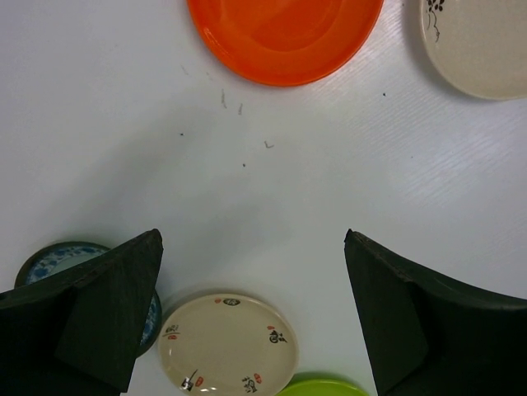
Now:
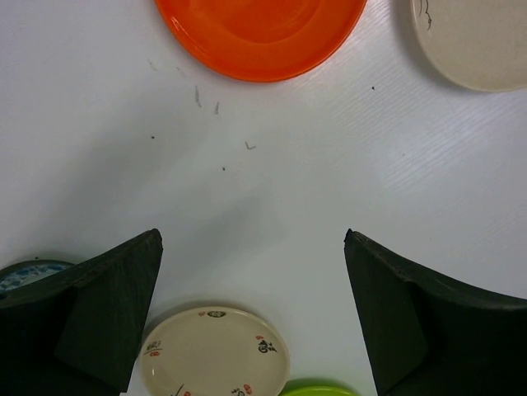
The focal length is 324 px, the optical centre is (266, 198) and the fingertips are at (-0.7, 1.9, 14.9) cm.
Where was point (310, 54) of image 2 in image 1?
[327, 62]
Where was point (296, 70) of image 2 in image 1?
[314, 76]
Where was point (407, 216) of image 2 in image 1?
[414, 218]
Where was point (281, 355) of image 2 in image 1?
[290, 346]
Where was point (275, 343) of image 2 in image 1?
[285, 334]
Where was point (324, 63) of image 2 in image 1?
[339, 70]
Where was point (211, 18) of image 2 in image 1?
[239, 29]
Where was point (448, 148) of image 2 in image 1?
[456, 153]
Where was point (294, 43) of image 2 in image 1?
[312, 52]
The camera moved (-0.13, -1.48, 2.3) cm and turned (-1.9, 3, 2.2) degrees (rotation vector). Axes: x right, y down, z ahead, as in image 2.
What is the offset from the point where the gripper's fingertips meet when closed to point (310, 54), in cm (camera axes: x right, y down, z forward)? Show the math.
In image 1: (327, 62)
Lens distortion: small
Without the rotation = (327, 62) rotated by (1.9, -3, -2.2) degrees = (305, 48)
Disparity in y = 48 - 54 = -6 px, too small to triangulate
Depth: about 23.8 cm
Right of the camera = (x - centre x) * depth / focal length = (310 - 266) * 23.8 / 324 = 3.2 cm
Down from the camera = (y - centre y) * depth / focal length = (54 - 198) * 23.8 / 324 = -10.6 cm
Offset = (right, down, depth) - fingertips = (3.2, -10.6, 23.8) - (-0.7, 1.9, 14.9) = (3.9, -12.5, 8.9) cm
Between the fingers? no
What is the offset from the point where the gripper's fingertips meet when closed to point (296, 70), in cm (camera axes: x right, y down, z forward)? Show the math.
In image 1: (314, 76)
Lens distortion: small
Without the rotation = (314, 76) rotated by (1.9, -3, -2.2) degrees = (292, 63)
Disparity in y = 63 - 70 = -7 px, too small to triangulate
Depth: about 24.0 cm
Right of the camera = (x - centre x) * depth / focal length = (296 - 266) * 24.0 / 324 = 2.2 cm
Down from the camera = (y - centre y) * depth / focal length = (70 - 198) * 24.0 / 324 = -9.5 cm
Offset = (right, down, depth) - fingertips = (2.2, -9.5, 24.0) - (-0.7, 1.9, 14.9) = (2.9, -11.4, 9.1) cm
Between the fingers? no
